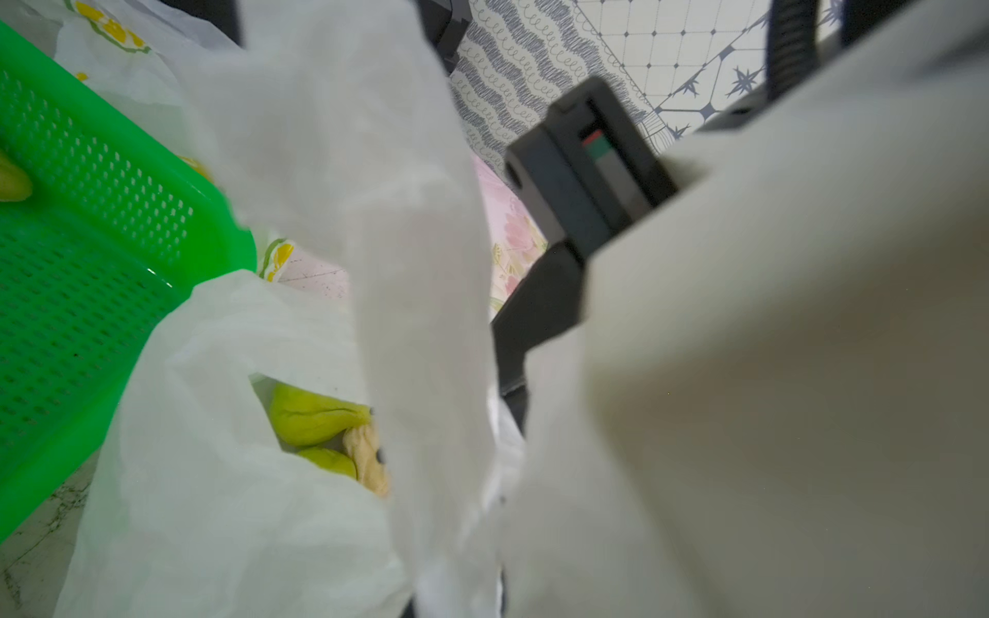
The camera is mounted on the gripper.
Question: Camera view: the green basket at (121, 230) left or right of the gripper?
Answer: left

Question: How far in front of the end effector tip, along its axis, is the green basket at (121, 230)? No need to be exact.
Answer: 8 in

